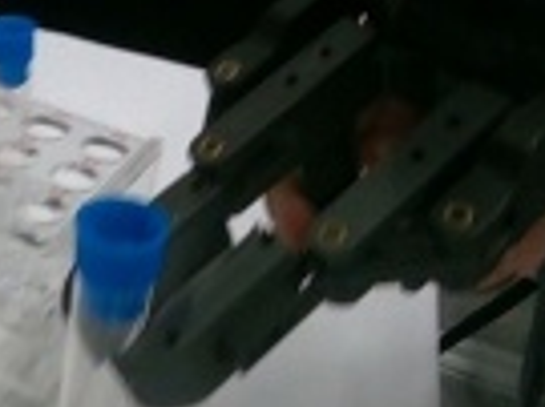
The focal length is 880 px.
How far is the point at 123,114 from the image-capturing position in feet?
1.60

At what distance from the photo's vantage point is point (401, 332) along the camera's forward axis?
0.39 metres

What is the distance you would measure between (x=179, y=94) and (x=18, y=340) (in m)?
0.24

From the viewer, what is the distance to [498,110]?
7.28 inches

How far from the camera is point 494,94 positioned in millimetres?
189

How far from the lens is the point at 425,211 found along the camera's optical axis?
0.18 metres

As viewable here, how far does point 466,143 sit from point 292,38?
5.4cm

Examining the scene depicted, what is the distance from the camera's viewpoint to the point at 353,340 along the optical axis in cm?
37.6

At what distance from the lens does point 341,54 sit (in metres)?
0.21

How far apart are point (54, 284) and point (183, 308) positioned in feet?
0.39

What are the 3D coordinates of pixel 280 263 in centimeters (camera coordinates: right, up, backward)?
(0.1, -1.2, -17.4)

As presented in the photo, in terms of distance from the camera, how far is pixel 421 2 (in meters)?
0.20

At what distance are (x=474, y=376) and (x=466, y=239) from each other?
1.17 m

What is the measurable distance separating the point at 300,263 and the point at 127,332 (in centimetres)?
3.7

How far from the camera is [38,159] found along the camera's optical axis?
0.30m

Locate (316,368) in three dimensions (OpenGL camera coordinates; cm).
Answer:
(1.6, -6.5, -35.5)

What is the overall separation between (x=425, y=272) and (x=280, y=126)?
47 millimetres

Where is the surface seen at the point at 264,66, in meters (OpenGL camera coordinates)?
(-0.003, 0.032, -0.212)
